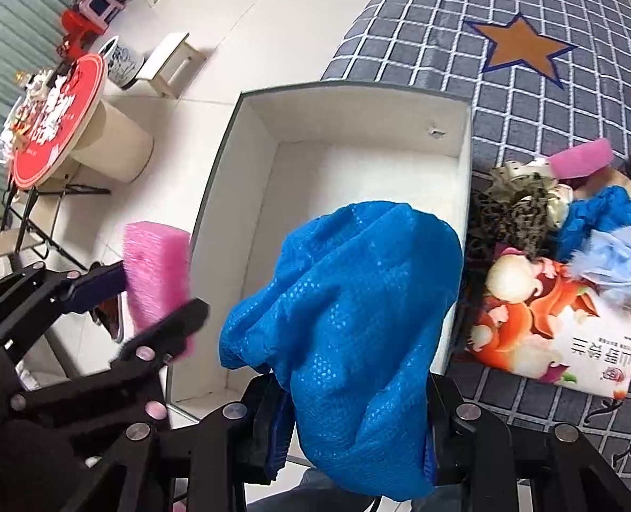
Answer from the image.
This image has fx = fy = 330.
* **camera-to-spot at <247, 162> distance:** 31 centimetres
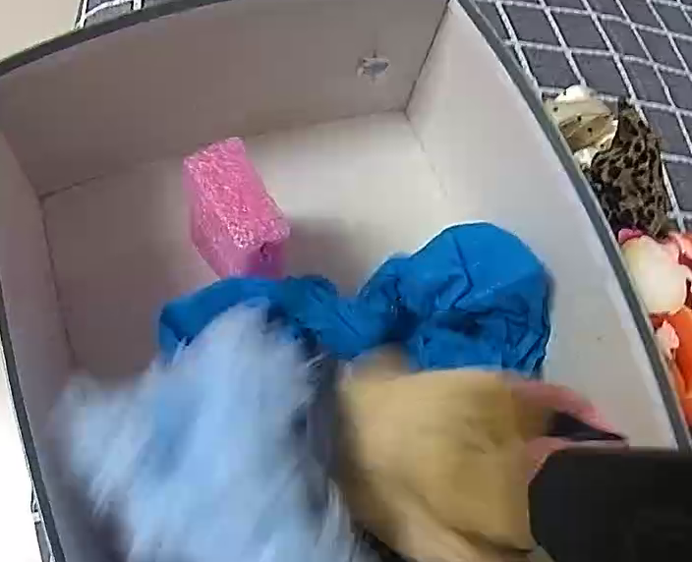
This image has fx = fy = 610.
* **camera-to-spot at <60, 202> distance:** 27 centimetres
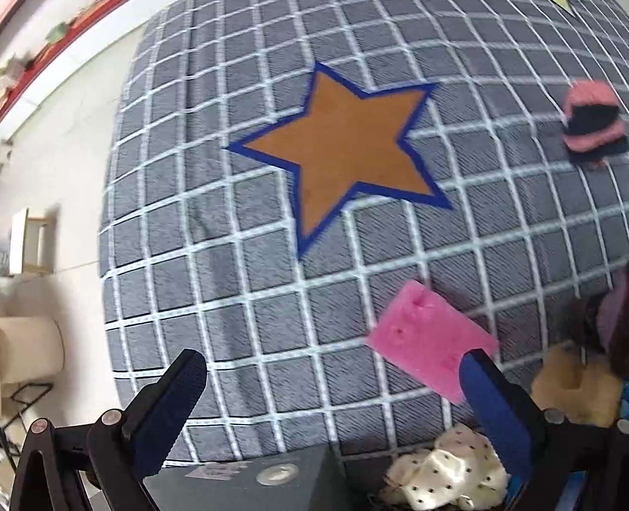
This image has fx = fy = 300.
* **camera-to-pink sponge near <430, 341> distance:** 17 centimetres
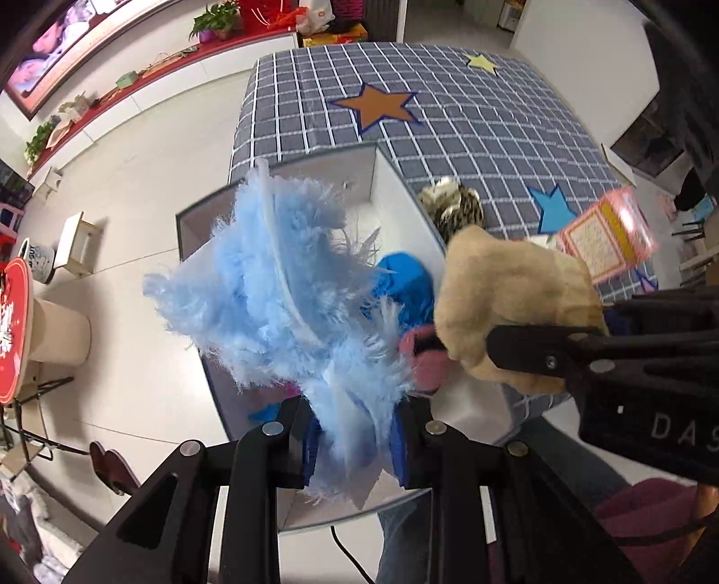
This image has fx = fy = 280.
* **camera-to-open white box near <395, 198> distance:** 25 centimetres
